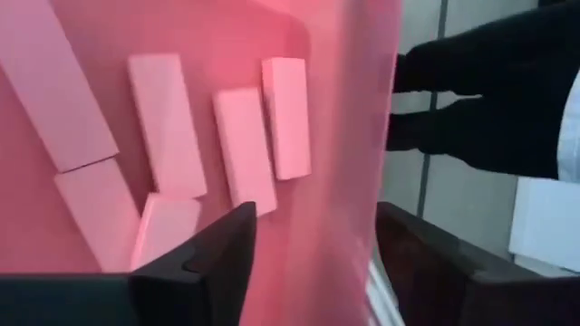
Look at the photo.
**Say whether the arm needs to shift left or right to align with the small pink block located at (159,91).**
left

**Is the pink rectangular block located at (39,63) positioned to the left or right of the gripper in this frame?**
left

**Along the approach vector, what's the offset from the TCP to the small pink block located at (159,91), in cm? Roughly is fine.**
5

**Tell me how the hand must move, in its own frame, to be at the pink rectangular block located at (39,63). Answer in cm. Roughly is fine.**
left: 12, then up: 5, then forward: 4

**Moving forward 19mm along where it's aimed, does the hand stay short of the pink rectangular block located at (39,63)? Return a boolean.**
True

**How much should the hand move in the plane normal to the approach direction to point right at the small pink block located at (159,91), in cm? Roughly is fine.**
left: 7, then up: 4

